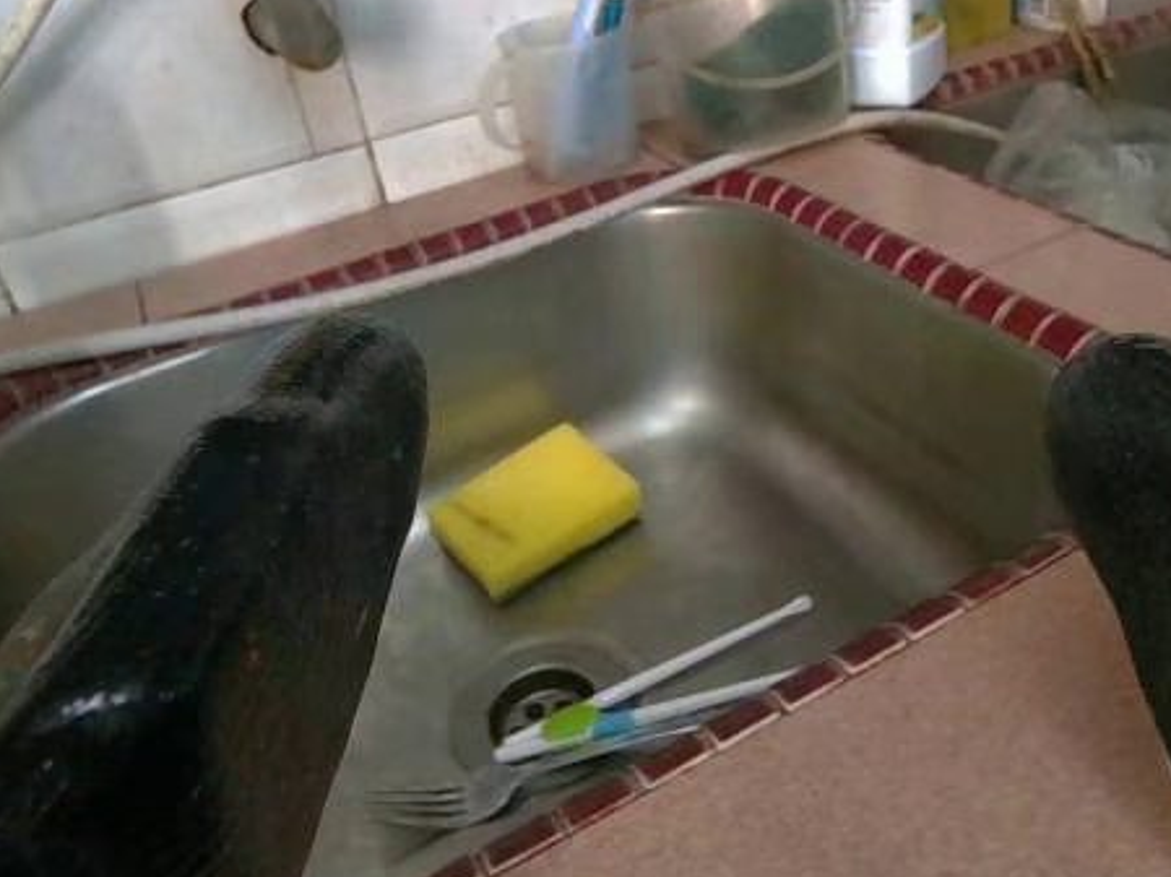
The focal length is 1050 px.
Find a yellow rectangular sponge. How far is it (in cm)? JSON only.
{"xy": [532, 503], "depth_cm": 54.4}
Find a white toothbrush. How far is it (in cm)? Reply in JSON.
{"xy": [659, 672], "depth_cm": 46.6}
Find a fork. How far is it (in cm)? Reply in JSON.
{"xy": [435, 805], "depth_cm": 42.7}
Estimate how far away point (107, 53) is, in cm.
49.4
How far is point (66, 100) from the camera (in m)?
0.492
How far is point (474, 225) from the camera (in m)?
0.546
